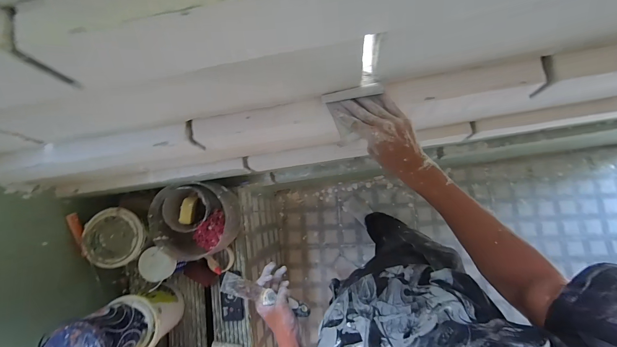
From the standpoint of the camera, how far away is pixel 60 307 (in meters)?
0.80

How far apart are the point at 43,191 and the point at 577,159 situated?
7.339ft

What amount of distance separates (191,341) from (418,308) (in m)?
0.94

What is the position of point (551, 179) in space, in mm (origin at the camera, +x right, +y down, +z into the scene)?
(1250, 33, 1422)

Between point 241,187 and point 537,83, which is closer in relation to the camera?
point 537,83

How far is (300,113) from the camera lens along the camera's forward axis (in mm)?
518

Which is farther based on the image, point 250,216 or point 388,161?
point 250,216

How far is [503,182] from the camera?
1423mm

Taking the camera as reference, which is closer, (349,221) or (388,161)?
(388,161)

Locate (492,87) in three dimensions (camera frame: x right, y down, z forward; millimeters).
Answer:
(303, -142, 456)

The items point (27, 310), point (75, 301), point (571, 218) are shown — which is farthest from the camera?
point (571, 218)

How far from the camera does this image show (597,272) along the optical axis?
0.27m

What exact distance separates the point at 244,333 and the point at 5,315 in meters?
0.63

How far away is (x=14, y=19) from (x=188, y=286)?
0.97 metres

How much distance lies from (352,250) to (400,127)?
1178mm

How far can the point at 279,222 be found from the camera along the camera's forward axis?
155.6 centimetres

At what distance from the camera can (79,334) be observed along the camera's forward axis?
2.143ft

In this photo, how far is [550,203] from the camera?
140.6cm

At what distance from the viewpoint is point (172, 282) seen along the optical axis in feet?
3.33

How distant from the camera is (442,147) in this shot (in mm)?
987

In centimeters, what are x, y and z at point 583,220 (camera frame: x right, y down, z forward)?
(135.5, 23.0, 136.2)

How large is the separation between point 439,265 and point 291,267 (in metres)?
1.12

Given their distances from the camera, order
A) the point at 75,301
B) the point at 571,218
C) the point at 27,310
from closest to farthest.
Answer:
the point at 27,310, the point at 75,301, the point at 571,218
